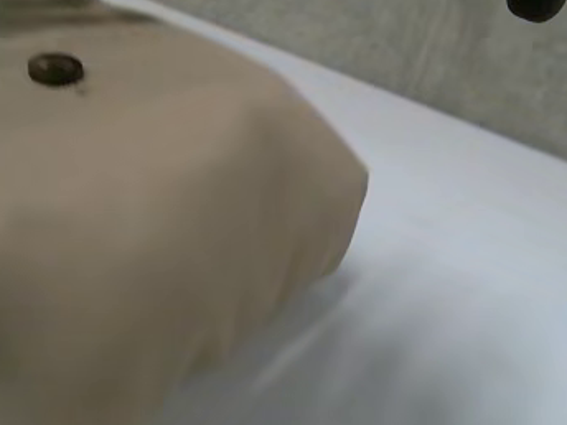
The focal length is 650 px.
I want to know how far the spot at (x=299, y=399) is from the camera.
I'd estimate 8.8 in.
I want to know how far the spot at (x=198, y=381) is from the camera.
About 8.7 in from the camera.
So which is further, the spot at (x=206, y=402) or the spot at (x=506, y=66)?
The spot at (x=506, y=66) is further.
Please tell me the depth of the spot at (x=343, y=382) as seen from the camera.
I'd say 9.3 in.
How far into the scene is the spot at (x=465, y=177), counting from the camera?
It's roughly 18.1 in from the lens.
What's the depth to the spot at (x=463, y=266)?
13.2 in, roughly.
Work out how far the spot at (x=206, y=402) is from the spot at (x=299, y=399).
~1.3 in
